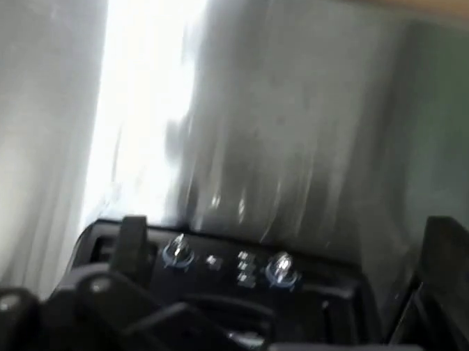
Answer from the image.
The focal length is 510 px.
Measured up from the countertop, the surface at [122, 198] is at 0.0 centimetres.
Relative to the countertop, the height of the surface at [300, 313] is 8.0 centimetres.
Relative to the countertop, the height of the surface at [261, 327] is 9.8 centimetres.
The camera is 37.5 centimetres above the countertop.
